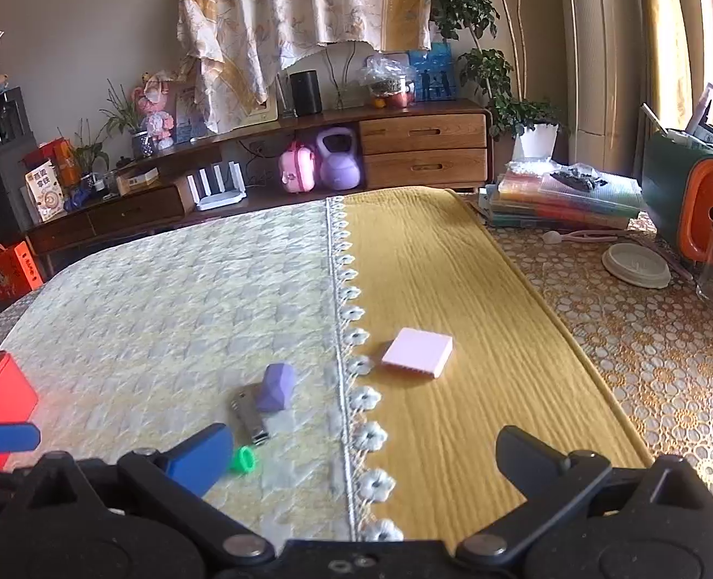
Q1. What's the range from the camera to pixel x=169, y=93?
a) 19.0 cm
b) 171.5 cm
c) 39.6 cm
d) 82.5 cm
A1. b) 171.5 cm

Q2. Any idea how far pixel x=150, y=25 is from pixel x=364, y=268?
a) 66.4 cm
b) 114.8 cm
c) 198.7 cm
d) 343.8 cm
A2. c) 198.7 cm

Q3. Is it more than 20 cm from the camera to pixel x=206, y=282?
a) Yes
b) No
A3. a) Yes

